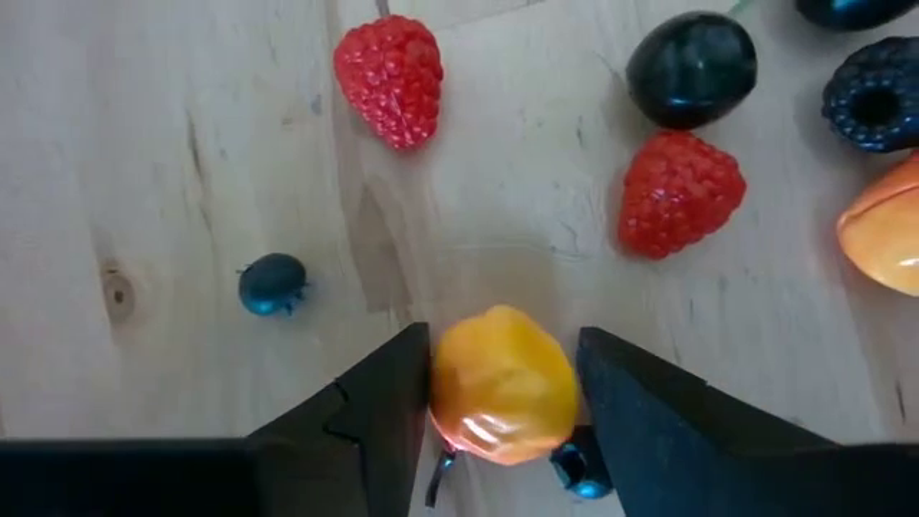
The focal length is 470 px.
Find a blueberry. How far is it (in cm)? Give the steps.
Position in the image: (273, 283)
Edges: (239, 284), (308, 284)
Apparent size = 308 - 239 = 69 px
Physical size ~ 1.5 cm
Depth = focal length * physical size / apparent size = 470 * 1.5 / 69 = 10.2 cm
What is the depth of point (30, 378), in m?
0.12
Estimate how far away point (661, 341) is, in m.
0.11
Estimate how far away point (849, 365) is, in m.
0.10
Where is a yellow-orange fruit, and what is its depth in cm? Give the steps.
Position in the image: (503, 388)
Edges: (468, 317), (532, 460)
Apparent size = sqrt((532 - 468)**2 + (460 - 317)**2) = 157 px
Physical size ~ 3.1 cm
Depth = focal length * physical size / apparent size = 470 * 3.1 / 157 = 9.3 cm
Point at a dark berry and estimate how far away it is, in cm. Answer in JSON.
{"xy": [692, 68], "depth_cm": 9.0}
